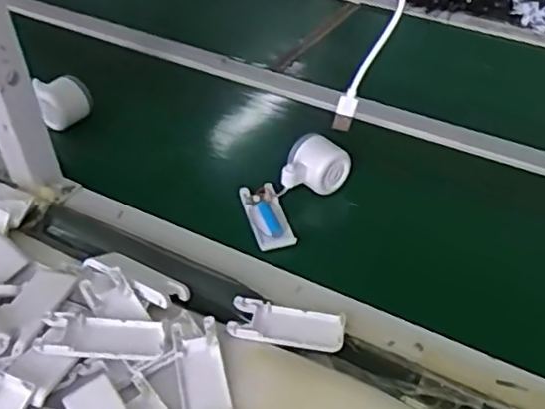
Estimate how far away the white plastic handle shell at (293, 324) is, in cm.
58.6
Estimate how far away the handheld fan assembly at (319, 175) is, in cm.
72.1
